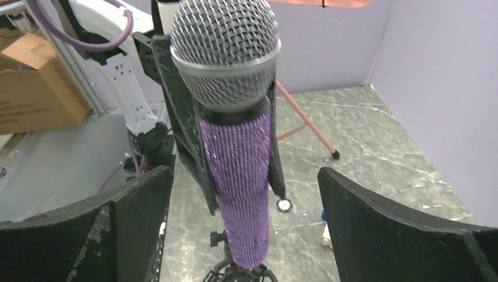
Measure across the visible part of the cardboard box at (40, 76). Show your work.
Physical size: about 30.2 cm
Endpoints: (36, 35), (46, 129)
Apparent size = sqrt((46 - 36)^2 + (129 - 35)^2) = 95 px
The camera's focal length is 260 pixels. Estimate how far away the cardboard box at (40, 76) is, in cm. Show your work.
Distance from the camera = focal length * physical size / apparent size = 260 * 30.2 / 95 = 82.7 cm
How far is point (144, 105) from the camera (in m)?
0.591
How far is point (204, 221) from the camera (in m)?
0.605
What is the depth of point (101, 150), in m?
0.792
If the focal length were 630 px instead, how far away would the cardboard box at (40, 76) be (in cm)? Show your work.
Distance from the camera = focal length * physical size / apparent size = 630 * 30.2 / 95 = 200.3 cm
